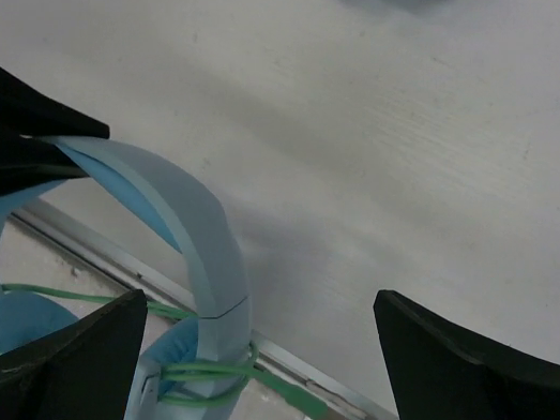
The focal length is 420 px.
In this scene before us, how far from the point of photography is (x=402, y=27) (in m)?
0.334

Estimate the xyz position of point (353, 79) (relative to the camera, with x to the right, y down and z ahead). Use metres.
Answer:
(0.059, -0.104, 0.345)

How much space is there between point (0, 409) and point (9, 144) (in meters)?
0.136

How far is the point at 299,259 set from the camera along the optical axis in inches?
14.44

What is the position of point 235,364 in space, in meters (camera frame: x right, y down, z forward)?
(-0.021, 0.071, 0.189)

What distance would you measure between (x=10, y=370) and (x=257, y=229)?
0.983 feet

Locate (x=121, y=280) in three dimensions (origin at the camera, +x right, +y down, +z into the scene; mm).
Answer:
(-157, 69, 407)

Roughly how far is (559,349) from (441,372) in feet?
0.991

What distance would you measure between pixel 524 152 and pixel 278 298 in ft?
0.743

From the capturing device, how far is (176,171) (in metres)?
0.199

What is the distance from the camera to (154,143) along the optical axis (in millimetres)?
390

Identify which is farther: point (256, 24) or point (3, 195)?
point (256, 24)

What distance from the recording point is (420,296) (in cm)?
34.6

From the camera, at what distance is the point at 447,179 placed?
0.335 m

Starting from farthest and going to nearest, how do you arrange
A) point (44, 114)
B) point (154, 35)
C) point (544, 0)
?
point (154, 35)
point (544, 0)
point (44, 114)

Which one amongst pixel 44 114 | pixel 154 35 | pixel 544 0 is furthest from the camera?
pixel 154 35

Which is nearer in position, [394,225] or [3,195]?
[3,195]

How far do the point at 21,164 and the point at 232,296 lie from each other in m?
0.106

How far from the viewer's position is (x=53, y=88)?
1.345ft

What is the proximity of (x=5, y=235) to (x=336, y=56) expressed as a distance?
376 mm

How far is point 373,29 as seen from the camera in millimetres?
339

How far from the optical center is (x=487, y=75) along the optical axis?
0.323 metres
